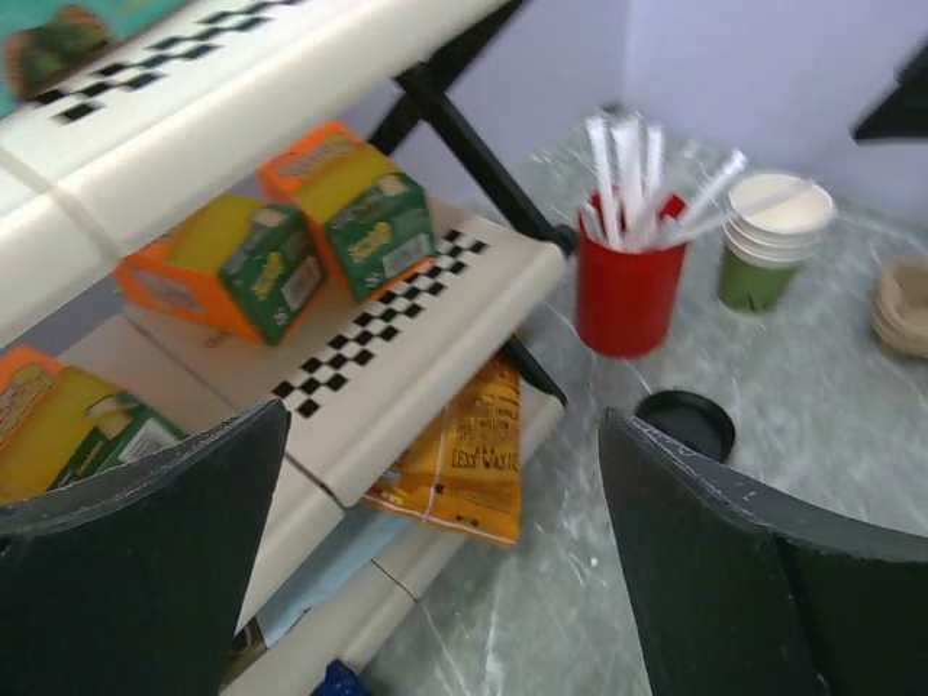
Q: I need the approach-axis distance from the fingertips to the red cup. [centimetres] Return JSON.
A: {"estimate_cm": 31.1}
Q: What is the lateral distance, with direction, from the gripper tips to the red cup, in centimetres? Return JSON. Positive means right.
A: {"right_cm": 16.0}
